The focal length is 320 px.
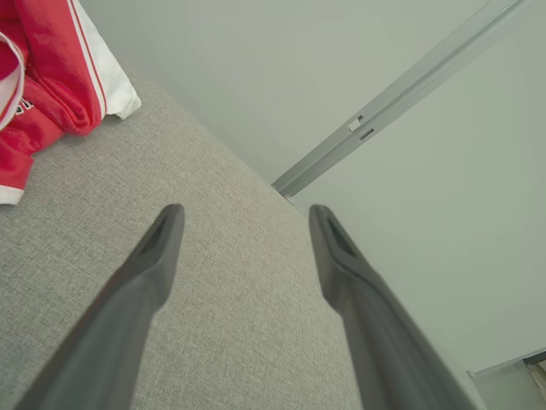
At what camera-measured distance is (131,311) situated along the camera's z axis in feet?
0.219

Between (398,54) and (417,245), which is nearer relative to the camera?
(398,54)

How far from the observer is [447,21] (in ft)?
1.937

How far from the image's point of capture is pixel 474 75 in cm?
65.0

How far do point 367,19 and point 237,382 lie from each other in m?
0.632

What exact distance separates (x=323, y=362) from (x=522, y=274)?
895 mm

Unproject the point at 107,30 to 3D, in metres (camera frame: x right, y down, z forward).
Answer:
(-0.344, -0.365, 0.603)

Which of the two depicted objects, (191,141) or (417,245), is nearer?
(191,141)

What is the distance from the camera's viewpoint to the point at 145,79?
0.374 m

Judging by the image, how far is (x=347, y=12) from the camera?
0.585 m

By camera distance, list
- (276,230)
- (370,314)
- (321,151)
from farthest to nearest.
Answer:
(321,151)
(276,230)
(370,314)

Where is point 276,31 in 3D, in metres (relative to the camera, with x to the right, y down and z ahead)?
(0.007, -0.338, 0.606)

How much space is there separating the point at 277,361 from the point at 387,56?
0.598m

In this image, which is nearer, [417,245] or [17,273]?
[17,273]

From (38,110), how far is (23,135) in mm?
24

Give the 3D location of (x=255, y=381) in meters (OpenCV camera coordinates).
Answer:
(-0.013, 0.125, 0.223)

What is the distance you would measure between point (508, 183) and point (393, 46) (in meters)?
0.435

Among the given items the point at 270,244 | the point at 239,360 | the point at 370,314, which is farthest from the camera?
the point at 270,244

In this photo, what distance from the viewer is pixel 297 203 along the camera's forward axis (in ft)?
2.766

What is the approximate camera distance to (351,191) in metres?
0.812

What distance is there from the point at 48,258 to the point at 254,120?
0.594 meters

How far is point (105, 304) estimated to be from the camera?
0.064m

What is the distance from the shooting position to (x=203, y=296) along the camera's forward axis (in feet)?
0.751
